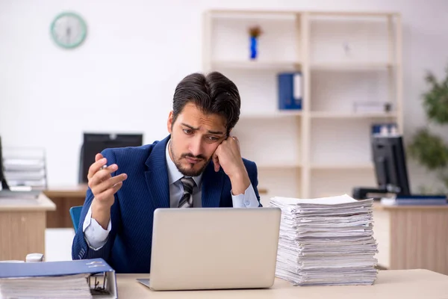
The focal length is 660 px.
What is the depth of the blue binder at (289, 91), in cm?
575.4
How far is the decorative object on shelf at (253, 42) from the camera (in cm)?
580.1
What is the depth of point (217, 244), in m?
1.592
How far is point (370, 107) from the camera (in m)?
5.879
